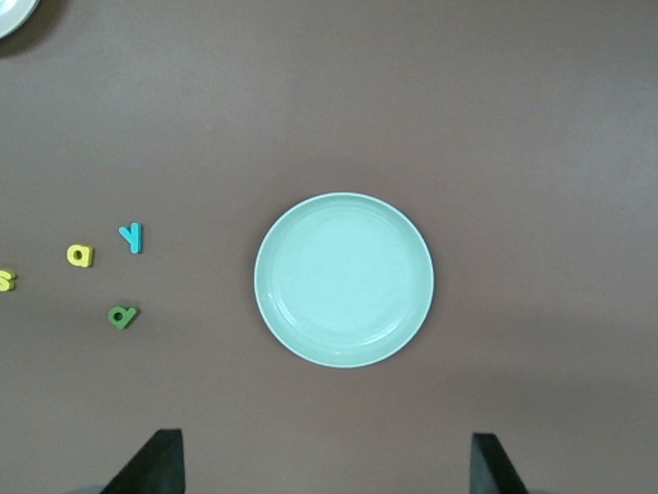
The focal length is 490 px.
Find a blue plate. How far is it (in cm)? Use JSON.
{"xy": [344, 270], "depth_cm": 55.9}
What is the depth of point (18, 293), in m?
0.573
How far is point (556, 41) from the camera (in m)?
0.517
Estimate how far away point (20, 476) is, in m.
0.616
